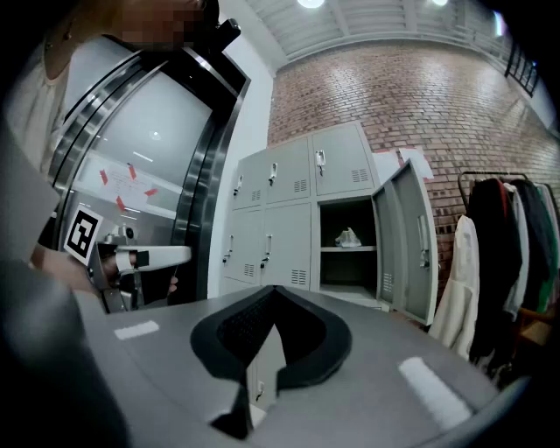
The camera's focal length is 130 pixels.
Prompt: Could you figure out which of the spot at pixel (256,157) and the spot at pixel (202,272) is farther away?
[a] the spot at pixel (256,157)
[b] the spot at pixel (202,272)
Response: a

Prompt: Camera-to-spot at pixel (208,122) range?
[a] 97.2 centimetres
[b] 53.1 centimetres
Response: a

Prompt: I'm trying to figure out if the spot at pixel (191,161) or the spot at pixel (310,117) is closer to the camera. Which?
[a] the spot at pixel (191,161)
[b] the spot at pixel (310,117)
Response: a

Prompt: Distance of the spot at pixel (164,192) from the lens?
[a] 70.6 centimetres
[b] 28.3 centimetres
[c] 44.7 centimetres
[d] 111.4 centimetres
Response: a

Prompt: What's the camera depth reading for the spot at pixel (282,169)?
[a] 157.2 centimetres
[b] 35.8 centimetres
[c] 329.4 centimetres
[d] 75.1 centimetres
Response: d

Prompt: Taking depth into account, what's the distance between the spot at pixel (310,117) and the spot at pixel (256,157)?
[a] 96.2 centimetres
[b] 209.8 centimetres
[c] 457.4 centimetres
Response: a

